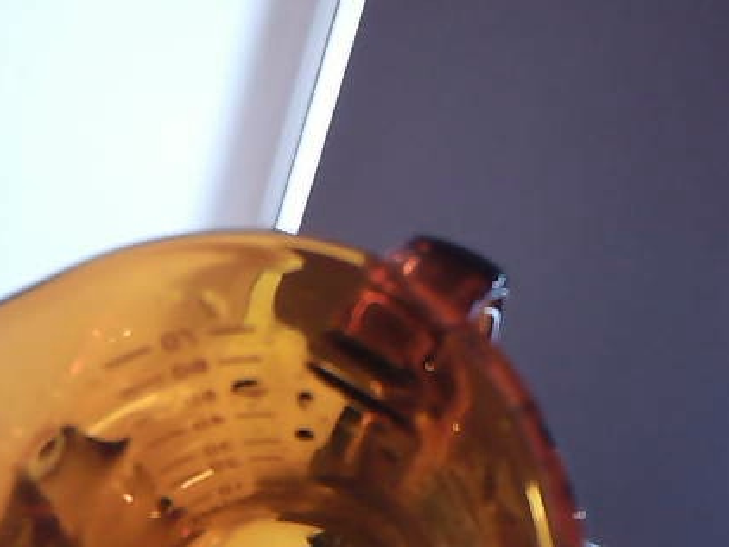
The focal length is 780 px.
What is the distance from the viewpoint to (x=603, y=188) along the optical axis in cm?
45.9

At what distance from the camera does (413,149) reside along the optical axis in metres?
0.499

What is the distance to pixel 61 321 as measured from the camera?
0.233 feet

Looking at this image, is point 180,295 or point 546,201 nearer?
point 180,295

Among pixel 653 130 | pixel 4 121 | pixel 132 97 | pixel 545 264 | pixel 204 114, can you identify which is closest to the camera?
pixel 4 121

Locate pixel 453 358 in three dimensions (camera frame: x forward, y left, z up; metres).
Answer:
(0.077, -0.009, -0.008)

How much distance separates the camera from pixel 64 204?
326mm

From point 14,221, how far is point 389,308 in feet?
0.867

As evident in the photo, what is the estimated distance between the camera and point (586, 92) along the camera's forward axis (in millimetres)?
456

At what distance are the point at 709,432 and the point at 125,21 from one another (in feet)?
1.235

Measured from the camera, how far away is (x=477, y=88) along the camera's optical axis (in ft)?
1.569

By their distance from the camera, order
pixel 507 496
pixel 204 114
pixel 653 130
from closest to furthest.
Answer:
1. pixel 507 496
2. pixel 204 114
3. pixel 653 130

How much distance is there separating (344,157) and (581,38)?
0.164m

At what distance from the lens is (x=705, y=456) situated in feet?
1.507

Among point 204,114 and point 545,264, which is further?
point 545,264

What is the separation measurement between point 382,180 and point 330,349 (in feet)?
1.417

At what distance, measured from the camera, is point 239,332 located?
0.266 feet

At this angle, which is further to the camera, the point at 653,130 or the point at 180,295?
the point at 653,130

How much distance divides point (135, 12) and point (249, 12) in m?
0.100

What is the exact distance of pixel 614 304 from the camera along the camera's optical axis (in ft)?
1.528

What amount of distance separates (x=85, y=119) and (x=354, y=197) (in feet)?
0.748

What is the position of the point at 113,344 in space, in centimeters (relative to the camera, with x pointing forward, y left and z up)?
(7.5, 2.4, -0.7)

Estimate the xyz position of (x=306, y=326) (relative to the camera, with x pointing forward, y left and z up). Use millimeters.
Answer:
(81, 6, -5)
